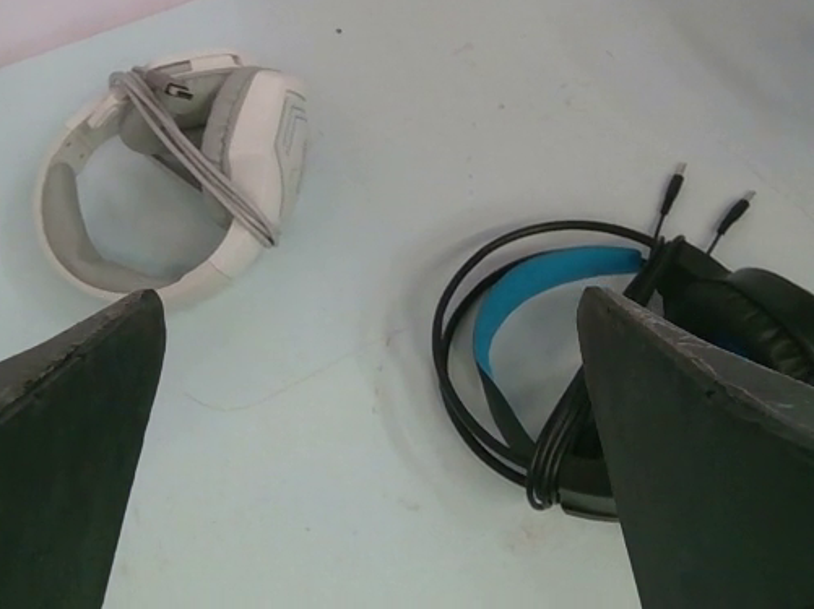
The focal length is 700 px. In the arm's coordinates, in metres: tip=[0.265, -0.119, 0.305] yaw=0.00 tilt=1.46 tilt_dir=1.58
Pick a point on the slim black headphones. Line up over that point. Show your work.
Slim black headphones: at (744, 307)
Spot straight below the gripper: (437, 532)
Offset right in the image ≈ 0.166 m
Offset up in the image ≈ 0.089 m
Image right, in the arm's axes = (cos(yaw), sin(yaw)) = (cos(0.00), sin(0.00)) = (1.000, 0.000)
Image up, in the arm's axes = (-sin(yaw), cos(yaw)) = (0.000, 1.000)
Move = offset right × image right + offset up × image up = 0.166 × (1.000, 0.000) + 0.089 × (0.000, 1.000) = (0.166, 0.089) m
Target = tip + move = (0.265, -0.119) + (0.166, 0.089) = (0.431, -0.030) m
Distance to move = √(0.166² + 0.089²) = 0.188 m
Lined up already (within 0.02 m)? 0.188 ≥ 0.02, so no
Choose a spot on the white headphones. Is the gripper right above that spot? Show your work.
White headphones: at (203, 112)
Spot straight below the gripper: (437, 532)
Offset right in the image ≈ -0.142 m
Offset up in the image ≈ 0.251 m
Image right, in the arm's axes = (cos(yaw), sin(yaw)) = (cos(0.00), sin(0.00)) = (1.000, 0.000)
Image up, in the arm's axes = (-sin(yaw), cos(yaw)) = (0.000, 1.000)
Move = offset right × image right + offset up × image up = -0.142 × (1.000, 0.000) + 0.251 × (0.000, 1.000) = (-0.142, 0.251) m
Target = tip + move = (0.265, -0.119) + (-0.142, 0.251) = (0.123, 0.132) m
Distance to move = √((-0.142)² + 0.251²) = 0.288 m
Lined up (within 0.02 m)? 0.288 ≥ 0.02, so no
